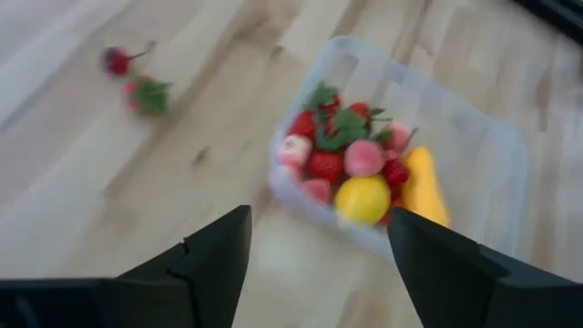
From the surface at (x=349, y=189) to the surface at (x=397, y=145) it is 73 millimetres.
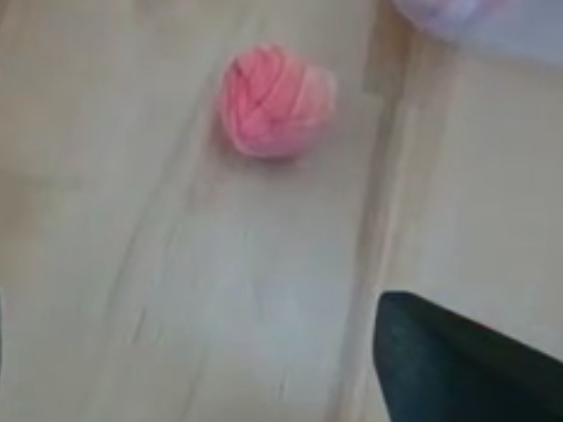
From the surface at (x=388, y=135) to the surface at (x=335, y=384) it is 65 millimetres.
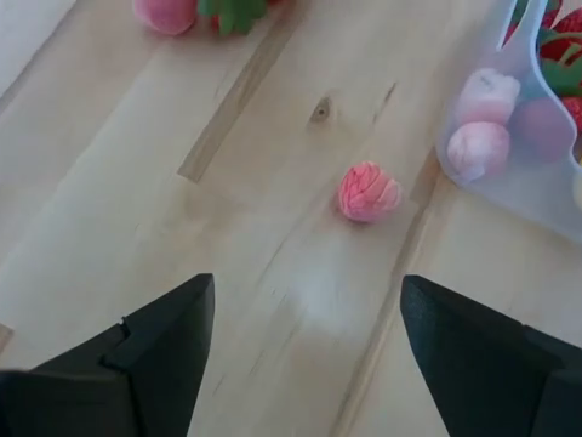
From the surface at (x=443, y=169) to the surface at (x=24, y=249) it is 208 millimetres.
